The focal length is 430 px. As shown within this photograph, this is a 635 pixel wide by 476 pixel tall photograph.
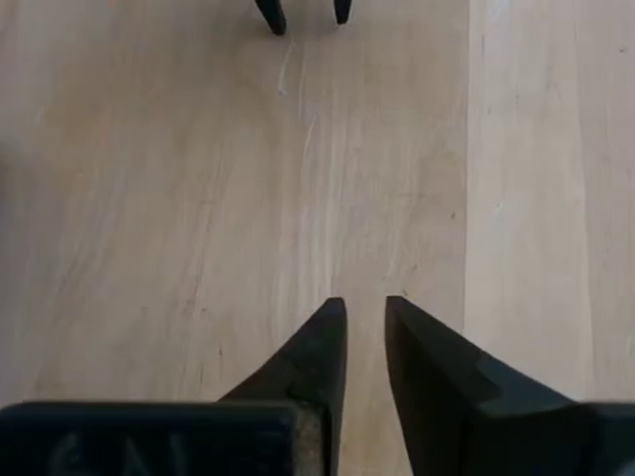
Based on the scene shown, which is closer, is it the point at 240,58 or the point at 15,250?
the point at 15,250

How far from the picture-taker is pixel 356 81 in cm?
17.1

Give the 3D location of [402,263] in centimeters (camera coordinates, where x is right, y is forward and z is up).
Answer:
(3.0, 15.2, -0.9)

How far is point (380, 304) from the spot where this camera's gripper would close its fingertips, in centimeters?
4.0

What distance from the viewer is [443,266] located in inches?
6.00

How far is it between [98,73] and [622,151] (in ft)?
0.69

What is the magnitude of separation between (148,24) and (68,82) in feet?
0.13

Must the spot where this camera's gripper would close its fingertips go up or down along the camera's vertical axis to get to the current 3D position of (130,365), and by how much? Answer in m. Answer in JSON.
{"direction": "down", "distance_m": 0.022}

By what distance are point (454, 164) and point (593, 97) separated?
0.07 metres

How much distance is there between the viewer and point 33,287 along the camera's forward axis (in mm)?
144

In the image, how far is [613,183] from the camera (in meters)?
0.16

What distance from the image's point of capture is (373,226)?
0.15 meters

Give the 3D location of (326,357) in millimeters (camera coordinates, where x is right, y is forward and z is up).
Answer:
(1, 71, -20)

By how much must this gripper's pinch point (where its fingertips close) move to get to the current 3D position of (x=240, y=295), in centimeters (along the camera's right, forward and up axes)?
(-3.8, 3.8, 0.0)

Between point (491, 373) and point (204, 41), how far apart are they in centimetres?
16.4

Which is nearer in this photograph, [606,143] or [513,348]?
[513,348]

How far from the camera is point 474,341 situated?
146 millimetres

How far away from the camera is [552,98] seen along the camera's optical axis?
0.569 feet

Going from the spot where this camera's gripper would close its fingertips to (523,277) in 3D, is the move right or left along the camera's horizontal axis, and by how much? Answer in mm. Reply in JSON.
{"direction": "right", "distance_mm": 62}

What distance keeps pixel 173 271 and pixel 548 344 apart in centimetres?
13.2

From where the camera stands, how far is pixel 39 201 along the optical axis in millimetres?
152

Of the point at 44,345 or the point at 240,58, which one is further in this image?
the point at 240,58

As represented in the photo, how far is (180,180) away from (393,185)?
0.08 metres

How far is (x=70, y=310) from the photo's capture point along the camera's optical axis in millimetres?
143

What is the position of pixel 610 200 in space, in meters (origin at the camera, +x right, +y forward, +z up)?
(0.113, 0.162, 0.014)
